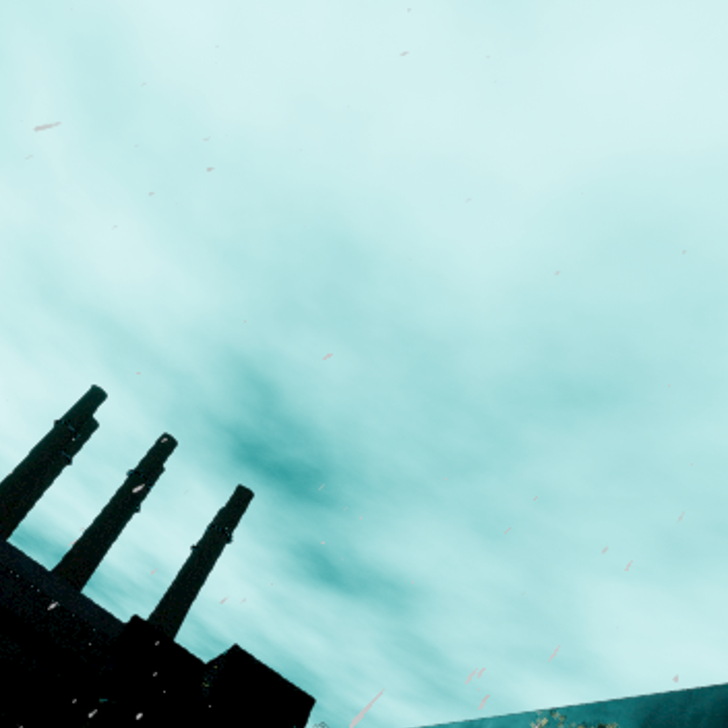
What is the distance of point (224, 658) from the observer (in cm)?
1771

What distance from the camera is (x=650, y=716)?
1652 cm

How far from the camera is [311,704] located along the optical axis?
57.6 feet

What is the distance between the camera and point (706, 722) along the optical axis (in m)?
15.2

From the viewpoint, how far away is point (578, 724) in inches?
722
